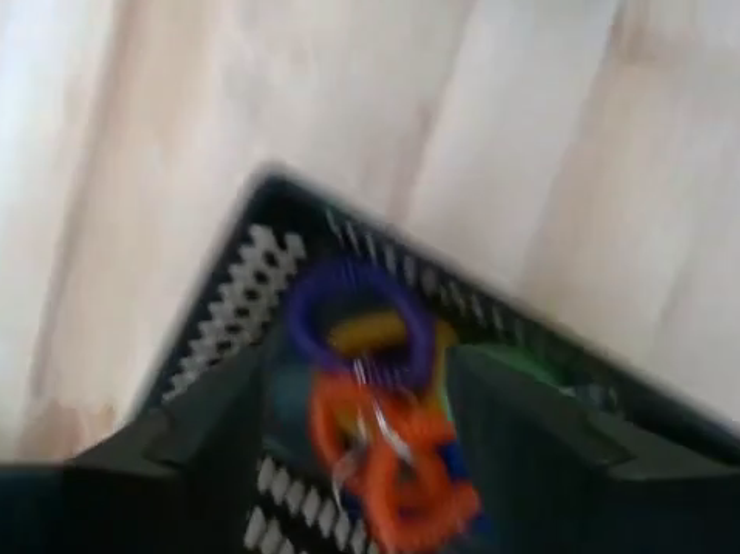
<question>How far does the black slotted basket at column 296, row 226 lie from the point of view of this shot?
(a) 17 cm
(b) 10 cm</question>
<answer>a</answer>
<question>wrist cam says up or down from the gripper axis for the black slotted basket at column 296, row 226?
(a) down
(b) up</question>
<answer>b</answer>
